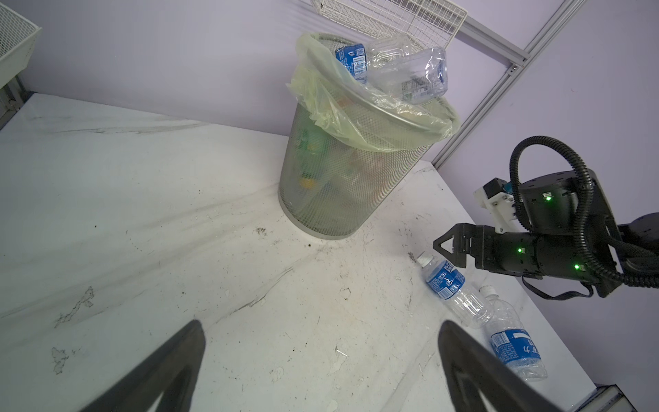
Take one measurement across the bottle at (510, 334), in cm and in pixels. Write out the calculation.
Actual size: about 6.8 cm
Endpoints: (491, 345), (523, 327)
Size in pixels = sqrt((523 - 491)^2 + (345 - 327)^2) = 37 px
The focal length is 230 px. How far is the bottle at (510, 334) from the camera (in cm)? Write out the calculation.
Depth = focal length * actual size / size in pixels = 230 * 6.8 / 37 = 42.3 cm
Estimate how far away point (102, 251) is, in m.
0.33
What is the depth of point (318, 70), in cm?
29.1
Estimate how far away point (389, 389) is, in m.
0.35
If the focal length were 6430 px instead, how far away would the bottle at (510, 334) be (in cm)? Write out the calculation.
Depth = focal length * actual size / size in pixels = 6430 * 6.8 / 37 = 1181.7 cm
